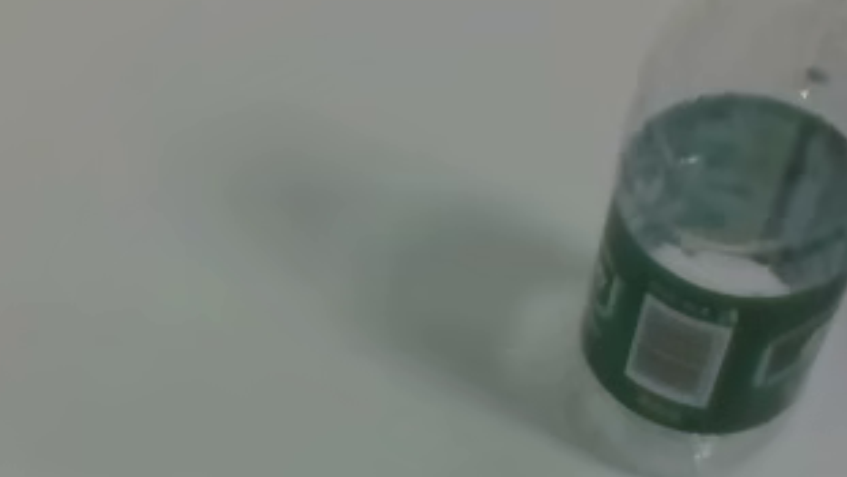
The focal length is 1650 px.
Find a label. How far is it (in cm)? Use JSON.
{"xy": [742, 181], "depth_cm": 33.7}
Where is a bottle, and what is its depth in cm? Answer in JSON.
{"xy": [777, 104], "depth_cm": 33.0}
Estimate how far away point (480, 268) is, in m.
0.456
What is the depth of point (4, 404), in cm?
41.9
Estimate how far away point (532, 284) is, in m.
0.453
